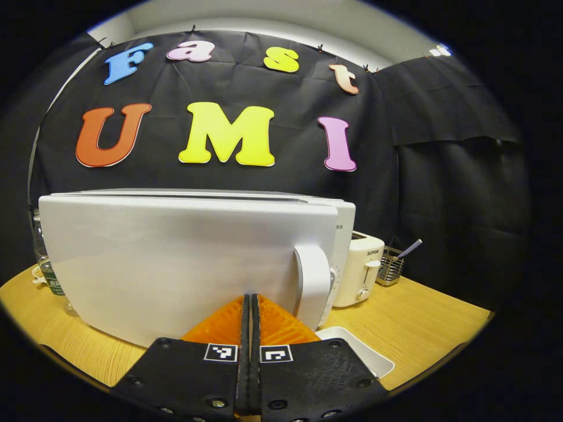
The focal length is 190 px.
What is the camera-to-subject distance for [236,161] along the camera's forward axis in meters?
0.634

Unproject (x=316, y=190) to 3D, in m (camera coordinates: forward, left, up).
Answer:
(0.735, -0.140, 0.091)

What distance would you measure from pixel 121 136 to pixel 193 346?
0.764 metres

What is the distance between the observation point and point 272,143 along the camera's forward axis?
678 mm

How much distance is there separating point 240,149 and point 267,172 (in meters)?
0.139

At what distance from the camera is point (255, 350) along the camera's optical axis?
6.1cm

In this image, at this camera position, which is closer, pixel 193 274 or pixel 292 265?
pixel 193 274

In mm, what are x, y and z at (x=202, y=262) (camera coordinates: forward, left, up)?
(125, 58, -43)

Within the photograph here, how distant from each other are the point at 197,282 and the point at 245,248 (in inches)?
1.96

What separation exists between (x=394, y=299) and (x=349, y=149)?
2.353ft

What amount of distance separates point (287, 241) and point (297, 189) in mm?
578

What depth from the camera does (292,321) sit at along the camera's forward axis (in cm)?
9.8

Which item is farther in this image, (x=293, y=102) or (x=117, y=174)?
(x=293, y=102)

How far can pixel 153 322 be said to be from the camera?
0.113 metres

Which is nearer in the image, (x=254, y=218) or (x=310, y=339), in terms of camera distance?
(x=310, y=339)

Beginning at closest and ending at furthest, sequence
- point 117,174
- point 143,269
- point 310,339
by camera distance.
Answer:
point 310,339
point 143,269
point 117,174

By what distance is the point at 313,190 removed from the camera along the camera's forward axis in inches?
28.77

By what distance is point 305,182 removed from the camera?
71.5 cm

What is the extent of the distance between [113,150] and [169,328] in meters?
0.695

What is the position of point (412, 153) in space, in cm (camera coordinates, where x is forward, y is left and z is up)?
(79.5, -72.9, 35.1)

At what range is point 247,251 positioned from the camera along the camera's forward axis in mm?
135

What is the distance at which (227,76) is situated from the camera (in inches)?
23.77

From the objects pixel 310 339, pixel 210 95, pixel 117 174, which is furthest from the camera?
pixel 210 95
